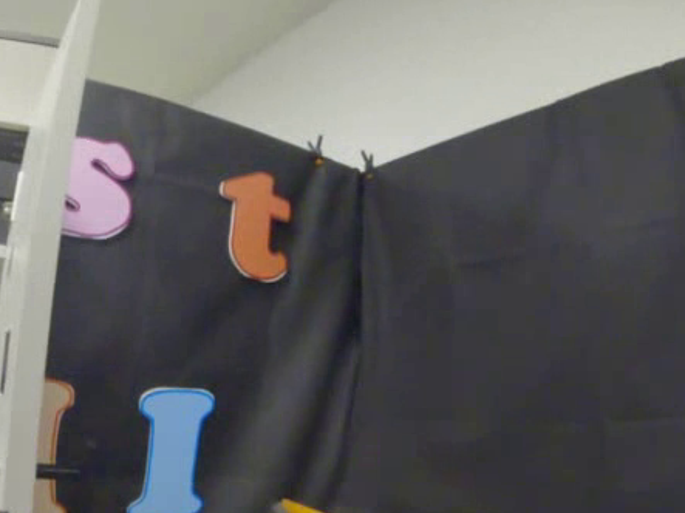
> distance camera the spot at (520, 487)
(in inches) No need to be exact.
Its depth is about 29 in.
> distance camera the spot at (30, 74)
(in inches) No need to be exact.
Its depth is about 18 in.
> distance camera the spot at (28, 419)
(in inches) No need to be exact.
Its depth is about 6 in.
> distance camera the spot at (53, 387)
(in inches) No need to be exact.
Its depth is about 26 in.
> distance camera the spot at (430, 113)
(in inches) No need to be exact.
Its depth is about 54 in.
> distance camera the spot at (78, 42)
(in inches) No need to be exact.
Its depth is about 9 in.
